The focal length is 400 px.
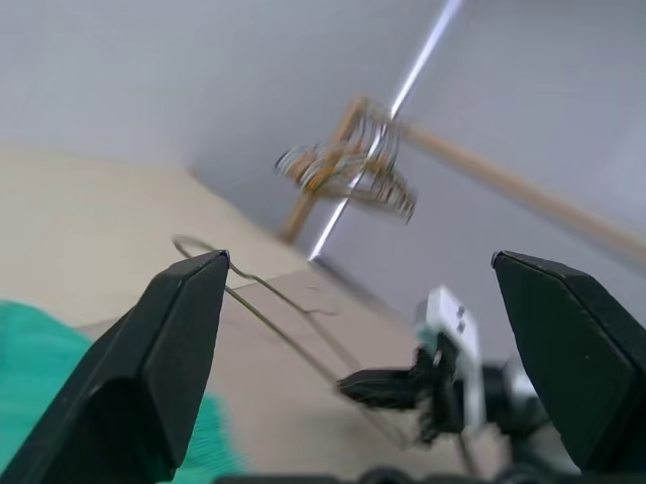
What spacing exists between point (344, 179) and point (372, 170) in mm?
119

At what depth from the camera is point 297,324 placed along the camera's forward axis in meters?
0.508

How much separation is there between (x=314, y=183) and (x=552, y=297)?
2.015 feet

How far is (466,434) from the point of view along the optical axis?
0.300 metres

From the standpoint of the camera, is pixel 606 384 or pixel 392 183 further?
pixel 392 183

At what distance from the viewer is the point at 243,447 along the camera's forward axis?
11.84 inches

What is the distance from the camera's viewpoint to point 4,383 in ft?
0.779

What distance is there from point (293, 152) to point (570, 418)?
66.8cm

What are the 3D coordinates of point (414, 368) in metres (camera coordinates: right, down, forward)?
(0.074, 0.103, 0.324)

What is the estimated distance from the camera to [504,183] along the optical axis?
0.677 m

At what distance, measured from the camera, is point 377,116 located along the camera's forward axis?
2.487 ft

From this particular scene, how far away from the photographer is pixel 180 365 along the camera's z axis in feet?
0.234

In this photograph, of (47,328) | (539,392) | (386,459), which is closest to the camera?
(539,392)

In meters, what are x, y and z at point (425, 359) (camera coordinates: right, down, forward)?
(0.080, 0.091, 0.310)

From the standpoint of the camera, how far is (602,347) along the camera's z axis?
0.065 meters

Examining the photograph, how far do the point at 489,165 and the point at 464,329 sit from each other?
0.468 metres

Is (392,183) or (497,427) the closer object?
(497,427)

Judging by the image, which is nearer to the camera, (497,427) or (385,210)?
(497,427)

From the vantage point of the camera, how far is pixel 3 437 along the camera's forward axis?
0.678 feet

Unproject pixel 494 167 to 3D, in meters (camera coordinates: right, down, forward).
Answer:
(0.296, -0.131, 0.688)

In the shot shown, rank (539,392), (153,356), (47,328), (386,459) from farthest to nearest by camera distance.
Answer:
1. (386,459)
2. (47,328)
3. (539,392)
4. (153,356)

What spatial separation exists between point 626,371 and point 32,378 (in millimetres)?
304

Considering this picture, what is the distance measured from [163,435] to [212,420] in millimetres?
236
